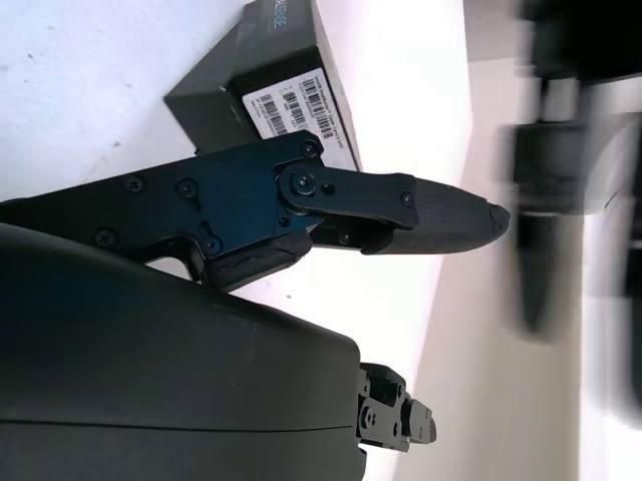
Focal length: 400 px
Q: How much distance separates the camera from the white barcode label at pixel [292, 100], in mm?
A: About 170 mm
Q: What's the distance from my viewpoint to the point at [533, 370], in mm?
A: About 867 mm
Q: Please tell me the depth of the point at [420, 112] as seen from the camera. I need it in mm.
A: About 538 mm
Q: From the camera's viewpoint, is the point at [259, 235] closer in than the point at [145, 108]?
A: Yes
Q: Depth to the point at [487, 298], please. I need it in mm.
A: About 984 mm
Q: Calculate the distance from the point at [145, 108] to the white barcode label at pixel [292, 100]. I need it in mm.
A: About 66 mm
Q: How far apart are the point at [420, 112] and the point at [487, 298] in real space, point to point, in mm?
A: About 609 mm
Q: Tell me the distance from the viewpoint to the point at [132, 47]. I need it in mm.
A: About 165 mm
